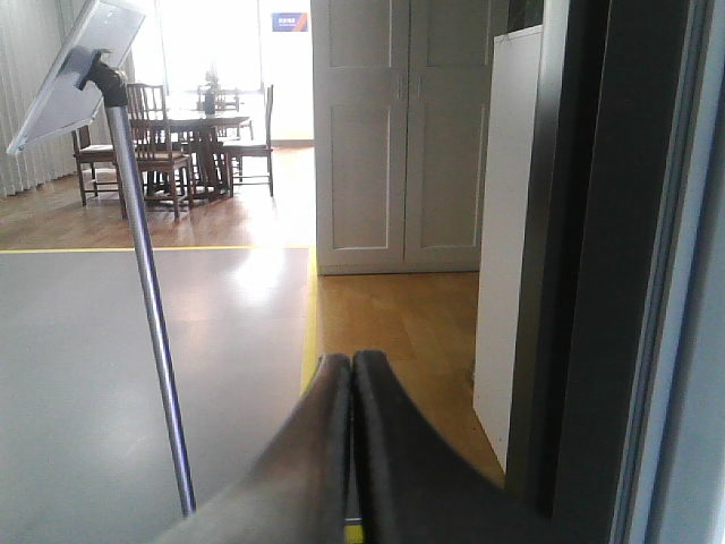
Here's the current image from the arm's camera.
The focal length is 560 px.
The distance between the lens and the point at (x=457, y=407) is 1.79 metres.
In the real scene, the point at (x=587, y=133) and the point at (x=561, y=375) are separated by 0.15 metres, point to point.
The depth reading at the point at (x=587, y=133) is 0.32 metres.
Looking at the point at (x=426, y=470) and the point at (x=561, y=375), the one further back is the point at (x=561, y=375).
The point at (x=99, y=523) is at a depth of 1.39 metres.
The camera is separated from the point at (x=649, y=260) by 0.32 metres.
